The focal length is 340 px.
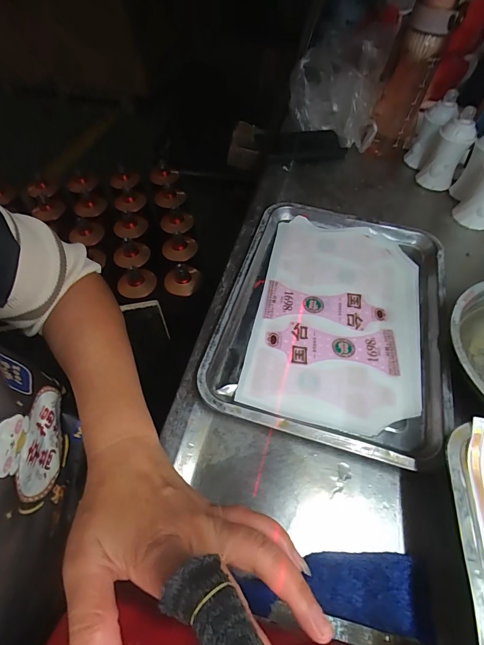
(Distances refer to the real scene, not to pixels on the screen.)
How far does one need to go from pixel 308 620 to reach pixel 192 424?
7.65 inches

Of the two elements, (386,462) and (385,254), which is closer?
(386,462)

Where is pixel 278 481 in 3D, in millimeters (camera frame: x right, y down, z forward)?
(34, 149, 320)

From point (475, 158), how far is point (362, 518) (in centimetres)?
56.8

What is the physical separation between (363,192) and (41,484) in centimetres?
61.3

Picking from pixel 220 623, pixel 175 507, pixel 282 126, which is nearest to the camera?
pixel 220 623

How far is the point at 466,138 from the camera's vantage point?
53.6 centimetres

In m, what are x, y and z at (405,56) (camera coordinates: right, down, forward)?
(0.265, -0.430, 0.554)

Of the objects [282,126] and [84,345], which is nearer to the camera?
[84,345]

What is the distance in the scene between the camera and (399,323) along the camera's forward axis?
0.42 metres

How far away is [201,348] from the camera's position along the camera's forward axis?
39.2 centimetres

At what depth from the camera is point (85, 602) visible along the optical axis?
0.17 meters

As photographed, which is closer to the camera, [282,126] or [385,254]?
[385,254]

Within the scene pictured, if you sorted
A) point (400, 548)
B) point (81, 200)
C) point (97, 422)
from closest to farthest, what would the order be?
point (97, 422) → point (400, 548) → point (81, 200)

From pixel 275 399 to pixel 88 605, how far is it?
227 millimetres

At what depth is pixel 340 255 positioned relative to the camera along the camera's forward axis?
1.618ft

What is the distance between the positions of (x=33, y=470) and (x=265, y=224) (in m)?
0.40

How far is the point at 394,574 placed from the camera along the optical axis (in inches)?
11.04

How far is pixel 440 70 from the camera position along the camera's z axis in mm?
759

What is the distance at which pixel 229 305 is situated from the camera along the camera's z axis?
411mm

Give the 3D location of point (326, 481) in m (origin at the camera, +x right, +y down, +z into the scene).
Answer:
(0.080, 0.149, 0.322)

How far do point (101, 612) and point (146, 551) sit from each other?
31 mm

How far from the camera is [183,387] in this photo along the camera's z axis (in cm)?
36.6
